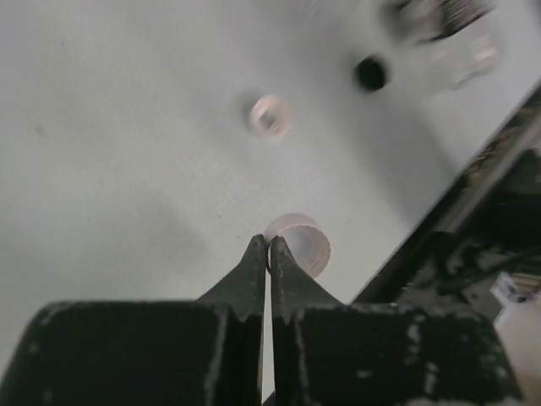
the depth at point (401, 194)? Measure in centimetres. 31.1
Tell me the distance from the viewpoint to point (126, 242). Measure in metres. 0.219
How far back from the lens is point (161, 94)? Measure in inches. 9.0
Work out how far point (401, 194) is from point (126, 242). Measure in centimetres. 24.0
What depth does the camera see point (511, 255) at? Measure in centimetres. 33.9
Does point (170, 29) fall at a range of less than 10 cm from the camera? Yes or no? No.
